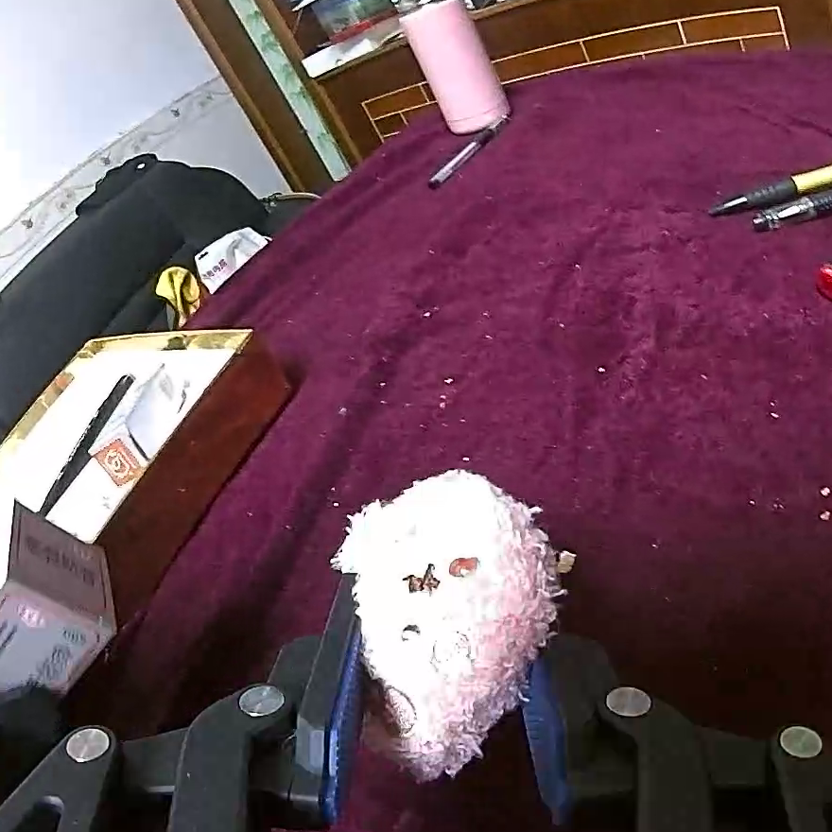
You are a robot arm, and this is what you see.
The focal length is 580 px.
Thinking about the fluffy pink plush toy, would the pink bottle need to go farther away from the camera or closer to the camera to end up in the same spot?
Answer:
closer
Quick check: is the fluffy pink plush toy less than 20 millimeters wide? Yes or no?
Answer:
no
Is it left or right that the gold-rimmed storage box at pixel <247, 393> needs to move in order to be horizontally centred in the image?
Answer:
right
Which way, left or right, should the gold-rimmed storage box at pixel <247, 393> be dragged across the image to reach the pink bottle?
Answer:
right
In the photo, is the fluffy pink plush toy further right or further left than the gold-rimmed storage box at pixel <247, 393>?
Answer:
right
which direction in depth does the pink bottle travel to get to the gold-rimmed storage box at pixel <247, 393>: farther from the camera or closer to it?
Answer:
closer
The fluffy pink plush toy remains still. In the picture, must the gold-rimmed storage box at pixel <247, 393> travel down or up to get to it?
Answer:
down
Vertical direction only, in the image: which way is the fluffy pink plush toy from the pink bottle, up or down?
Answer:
down
